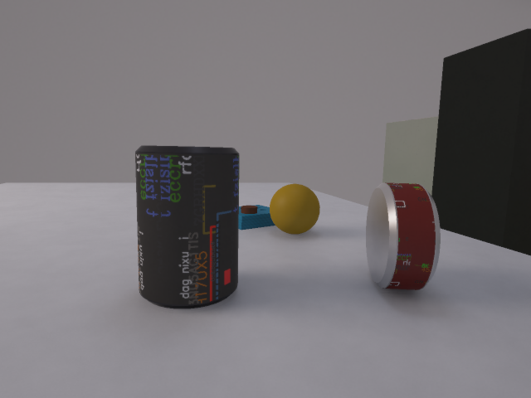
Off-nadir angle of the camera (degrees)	82
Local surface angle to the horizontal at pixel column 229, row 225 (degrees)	90
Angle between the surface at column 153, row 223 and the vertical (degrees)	0
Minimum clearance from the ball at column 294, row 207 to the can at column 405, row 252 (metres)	0.11
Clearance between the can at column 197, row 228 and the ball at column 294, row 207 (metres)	0.15
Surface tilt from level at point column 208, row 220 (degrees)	90
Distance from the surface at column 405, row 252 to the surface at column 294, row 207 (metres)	0.20
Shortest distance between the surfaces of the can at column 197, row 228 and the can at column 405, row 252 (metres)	0.11
